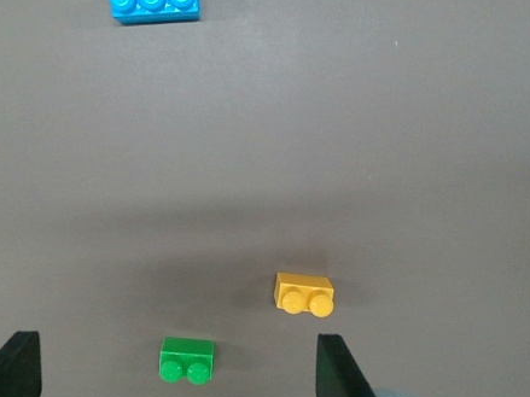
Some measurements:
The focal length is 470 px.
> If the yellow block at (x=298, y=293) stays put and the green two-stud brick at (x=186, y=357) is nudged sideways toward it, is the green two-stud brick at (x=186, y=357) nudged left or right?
right
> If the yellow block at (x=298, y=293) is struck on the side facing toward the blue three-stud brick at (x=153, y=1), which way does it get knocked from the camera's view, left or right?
right
